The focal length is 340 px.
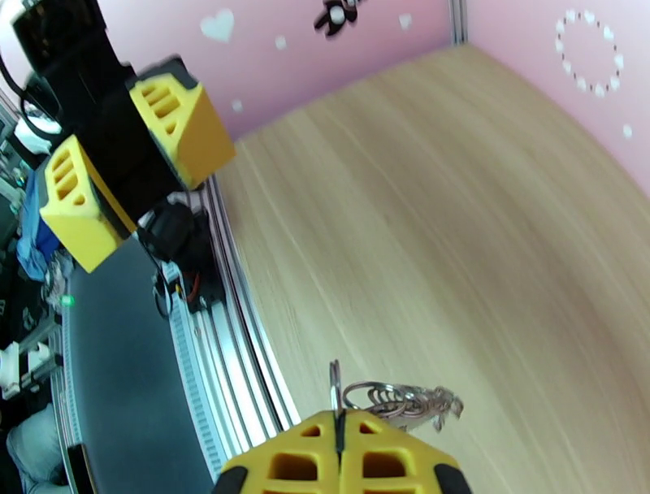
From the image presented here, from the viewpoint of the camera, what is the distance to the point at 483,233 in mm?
462

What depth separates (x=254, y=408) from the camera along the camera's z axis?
42.4 cm

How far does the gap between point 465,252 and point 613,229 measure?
27.3 centimetres

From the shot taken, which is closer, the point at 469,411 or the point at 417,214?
the point at 469,411

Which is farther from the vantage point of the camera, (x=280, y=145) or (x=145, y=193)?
(x=280, y=145)

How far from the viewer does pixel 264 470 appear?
0.061 metres

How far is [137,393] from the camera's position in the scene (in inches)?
18.42

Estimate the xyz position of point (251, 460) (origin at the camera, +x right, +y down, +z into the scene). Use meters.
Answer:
(-0.019, 0.045, 0.064)

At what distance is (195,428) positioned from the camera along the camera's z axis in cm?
42.4

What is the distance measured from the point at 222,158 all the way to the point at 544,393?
0.432 metres

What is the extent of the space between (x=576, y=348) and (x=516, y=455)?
0.523 feet

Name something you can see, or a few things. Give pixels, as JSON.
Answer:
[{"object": "keyring", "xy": [335, 394]}, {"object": "keys", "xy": [429, 405]}]

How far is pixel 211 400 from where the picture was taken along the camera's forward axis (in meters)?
0.440

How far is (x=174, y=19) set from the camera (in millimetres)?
459

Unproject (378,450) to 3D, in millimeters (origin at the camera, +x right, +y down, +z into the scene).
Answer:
(9, 45, 70)

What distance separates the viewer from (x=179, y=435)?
423 millimetres

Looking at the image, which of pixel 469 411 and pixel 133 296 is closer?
pixel 469 411

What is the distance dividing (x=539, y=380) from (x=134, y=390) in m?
0.620
